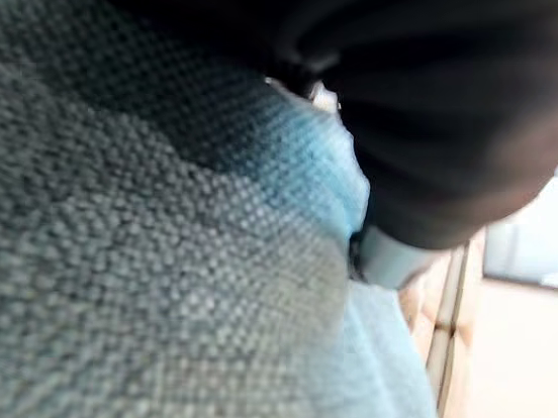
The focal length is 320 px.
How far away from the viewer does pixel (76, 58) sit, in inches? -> That's 2.8 in.
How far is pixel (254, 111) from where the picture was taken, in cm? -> 8.4 cm, roughly.
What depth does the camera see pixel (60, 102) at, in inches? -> Its depth is about 2.8 in.
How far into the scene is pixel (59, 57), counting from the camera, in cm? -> It's 7.2 cm away.
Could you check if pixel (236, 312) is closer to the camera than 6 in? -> yep
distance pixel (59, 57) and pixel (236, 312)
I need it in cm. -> Roughly 6.8 cm.
